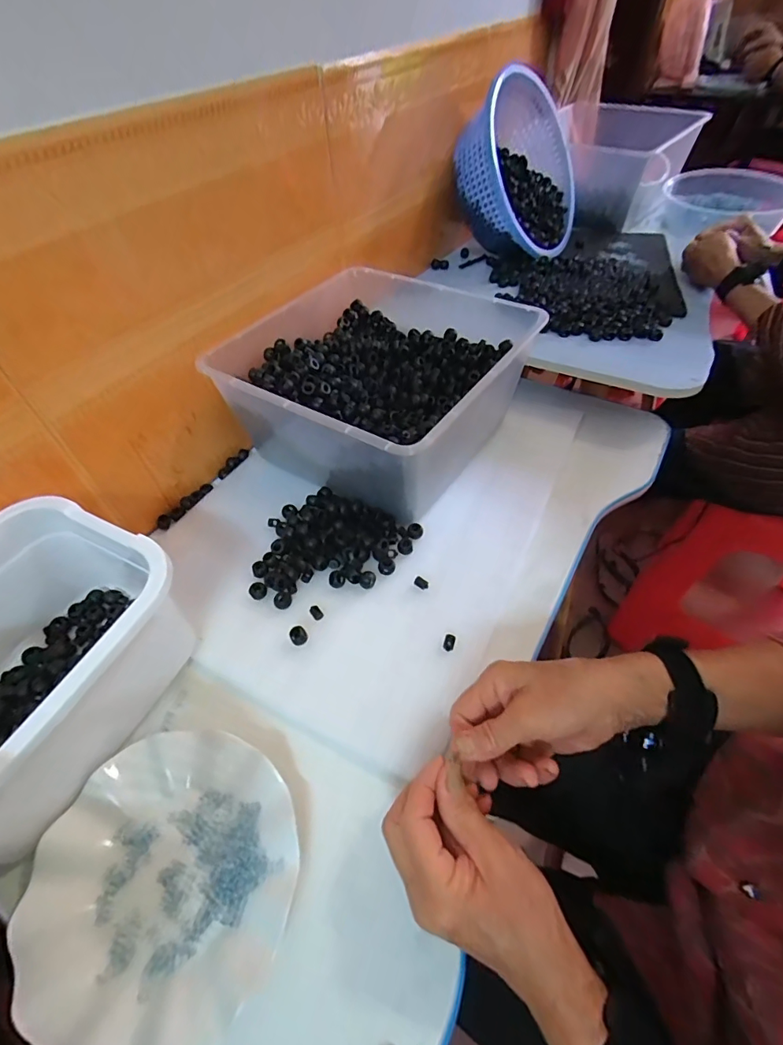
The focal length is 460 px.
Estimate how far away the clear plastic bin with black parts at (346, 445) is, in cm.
58.6
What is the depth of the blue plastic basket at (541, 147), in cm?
83.4
